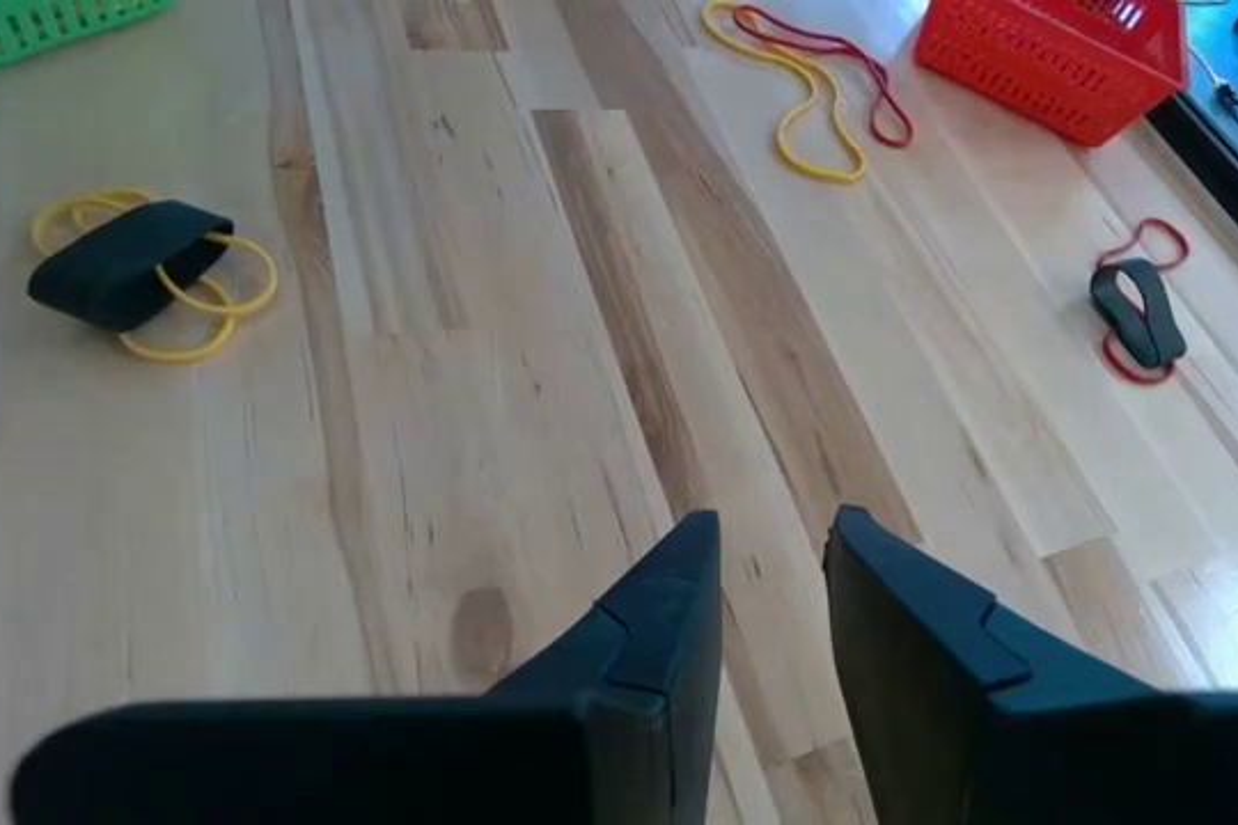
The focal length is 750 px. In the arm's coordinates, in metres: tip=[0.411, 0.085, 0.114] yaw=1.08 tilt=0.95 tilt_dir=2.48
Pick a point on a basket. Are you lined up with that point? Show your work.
Basket: pixel (1078, 60)
Where the gripper would land if lowered vertically: (645, 707)
Gap right in the image ≈ 0.212 m
Gap up in the image ≈ 0.335 m
Image right, in the arm's axes = (cos(yaw), sin(yaw)) = (cos(1.08), sin(1.08)) = (0.471, 0.882)
Image up, in the arm's axes = (-sin(yaw), cos(yaw)) = (-0.882, 0.471)
Move = gap right × image right + gap up × image up = 0.212 × (0.471, 0.882) + 0.335 × (-0.882, 0.471) = (-0.196, 0.345) m
Goal = tip + move = (0.411, 0.085) + (-0.196, 0.345) = (0.215, 0.430) m
Length of the move = √((-0.196)² + 0.345²) = 0.397 m
Lined up (within 0.02 m)? 0.397 ≥ 0.02, so no
